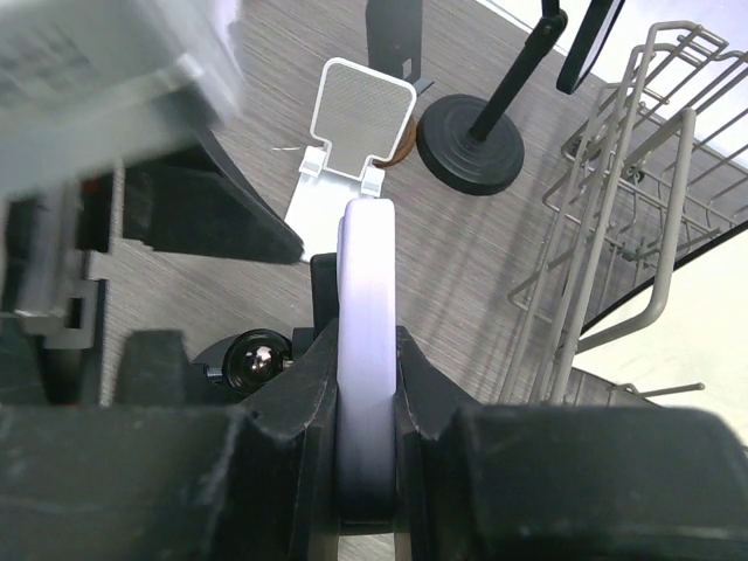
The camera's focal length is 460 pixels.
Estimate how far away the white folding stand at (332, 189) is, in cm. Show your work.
Physical size ≈ 14.9 cm
Opposite edges: (308, 261), (374, 71)
Size in the image = √((374 - 308)² + (261 - 71)²) = 201 px
Depth = focal length × physical size / size in the image = 460 × 14.9 / 201 = 34.1 cm
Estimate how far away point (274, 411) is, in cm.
7.6
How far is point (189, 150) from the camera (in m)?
0.150
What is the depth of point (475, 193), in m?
0.435
